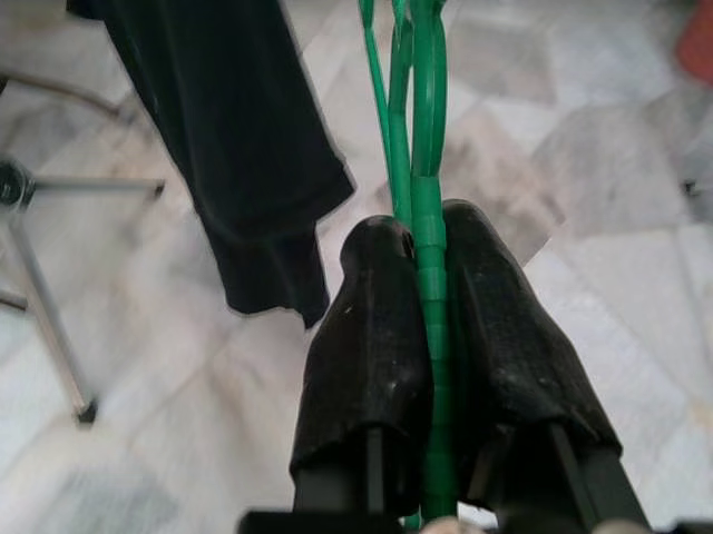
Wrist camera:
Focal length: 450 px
Quick one: depth of the spot at (18, 375) in mm? Answer: 737 mm
Of the two, the spot at (619, 364) and the spot at (527, 289), which one is farther back? Answer: the spot at (619, 364)
Do you think the spot at (271, 167) or the spot at (208, 474) is closer to the camera? Answer: the spot at (271, 167)
Checking: how far is the spot at (601, 445) from my camera right now in mm? Answer: 67 mm
How much distance lies between the spot at (208, 474) and the spot at (619, 364), point to point in mm? Answer: 662 mm
From where this photo was taken, how far away is the spot at (243, 363) in mm? Answer: 737 mm
